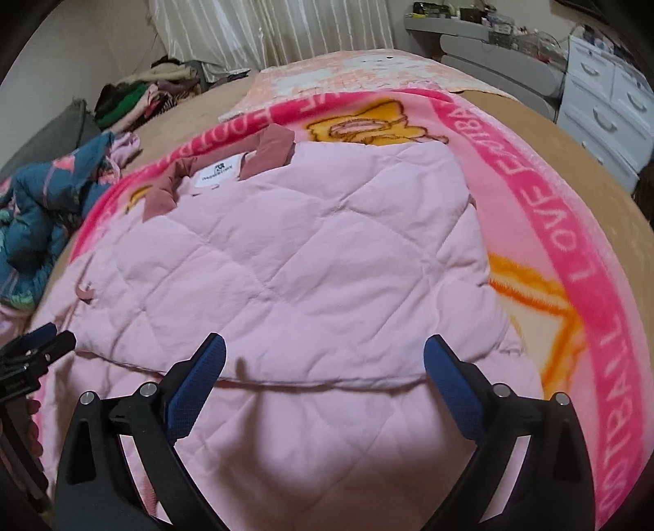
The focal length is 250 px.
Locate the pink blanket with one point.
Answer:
(552,213)

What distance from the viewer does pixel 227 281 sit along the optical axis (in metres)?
0.160

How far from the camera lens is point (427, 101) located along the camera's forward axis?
1.079ft

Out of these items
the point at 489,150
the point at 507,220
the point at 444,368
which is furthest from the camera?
the point at 489,150

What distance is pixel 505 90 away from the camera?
893mm

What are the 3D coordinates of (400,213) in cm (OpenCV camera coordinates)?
(4.9, -3.6, 15.6)

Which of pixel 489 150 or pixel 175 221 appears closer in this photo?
pixel 175 221

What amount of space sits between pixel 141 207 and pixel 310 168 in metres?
0.298

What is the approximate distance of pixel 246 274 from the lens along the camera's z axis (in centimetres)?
16.0

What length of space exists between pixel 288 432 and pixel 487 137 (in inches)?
16.24

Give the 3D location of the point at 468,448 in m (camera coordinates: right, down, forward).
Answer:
(0.076, 0.095, 0.090)

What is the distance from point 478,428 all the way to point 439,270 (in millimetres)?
95

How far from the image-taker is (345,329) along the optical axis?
0.128 meters

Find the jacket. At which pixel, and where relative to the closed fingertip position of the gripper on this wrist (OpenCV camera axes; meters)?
(307, 266), offset (-0.012, -0.038, 0.023)

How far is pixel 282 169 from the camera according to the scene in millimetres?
208

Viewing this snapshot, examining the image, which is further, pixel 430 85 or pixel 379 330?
pixel 430 85

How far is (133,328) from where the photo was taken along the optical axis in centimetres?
15.6

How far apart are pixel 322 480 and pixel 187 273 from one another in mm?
167

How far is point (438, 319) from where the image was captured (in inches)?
4.73
